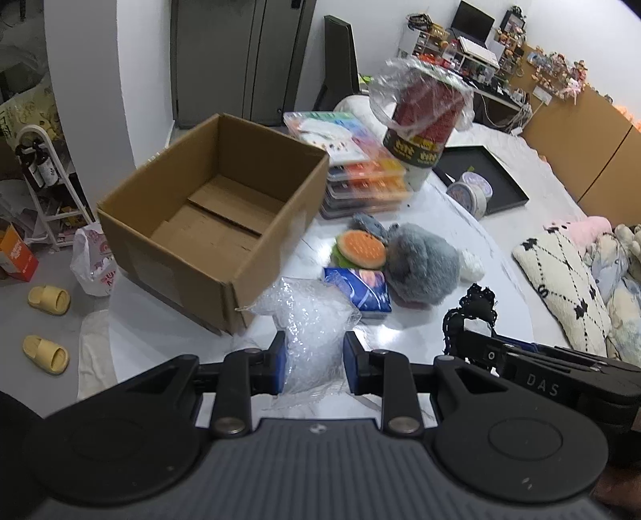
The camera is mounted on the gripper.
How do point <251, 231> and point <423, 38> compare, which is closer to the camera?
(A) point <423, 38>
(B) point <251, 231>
B
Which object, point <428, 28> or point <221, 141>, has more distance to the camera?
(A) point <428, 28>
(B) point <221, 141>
A
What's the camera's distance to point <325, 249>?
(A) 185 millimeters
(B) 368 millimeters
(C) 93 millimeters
B
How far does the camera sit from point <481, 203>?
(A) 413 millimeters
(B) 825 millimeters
B
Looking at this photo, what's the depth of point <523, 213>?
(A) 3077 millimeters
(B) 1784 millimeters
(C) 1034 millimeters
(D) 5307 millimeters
C
